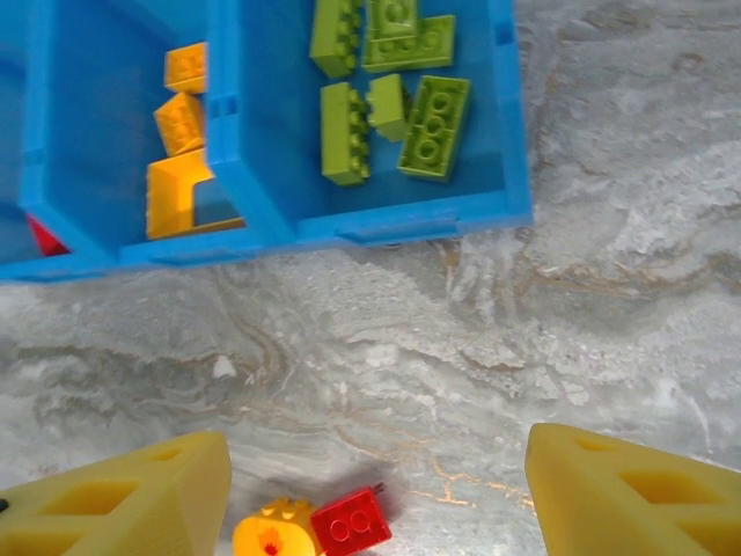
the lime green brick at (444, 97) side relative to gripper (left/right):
right
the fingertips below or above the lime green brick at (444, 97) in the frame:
below
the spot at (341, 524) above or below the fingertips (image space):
below
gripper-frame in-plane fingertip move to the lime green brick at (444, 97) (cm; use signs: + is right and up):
[4.7, 5.3]
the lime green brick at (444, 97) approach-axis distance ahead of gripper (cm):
24.5
